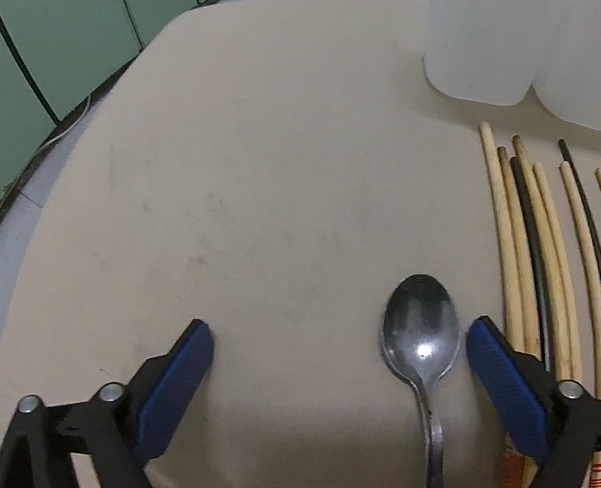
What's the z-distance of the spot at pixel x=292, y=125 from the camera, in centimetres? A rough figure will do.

Somewhere near 16 cm.

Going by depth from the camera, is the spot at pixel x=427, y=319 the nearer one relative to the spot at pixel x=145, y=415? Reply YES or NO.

NO

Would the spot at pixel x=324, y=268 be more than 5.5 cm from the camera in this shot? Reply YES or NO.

YES

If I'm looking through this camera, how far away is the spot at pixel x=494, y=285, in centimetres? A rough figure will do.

Around 11 cm.

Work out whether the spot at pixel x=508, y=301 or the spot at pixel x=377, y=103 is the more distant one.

I'd go with the spot at pixel x=377, y=103.

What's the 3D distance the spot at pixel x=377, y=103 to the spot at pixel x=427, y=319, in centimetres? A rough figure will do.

About 12 cm apart.

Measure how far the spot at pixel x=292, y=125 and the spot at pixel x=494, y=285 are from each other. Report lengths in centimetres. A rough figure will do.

It's about 12 cm.

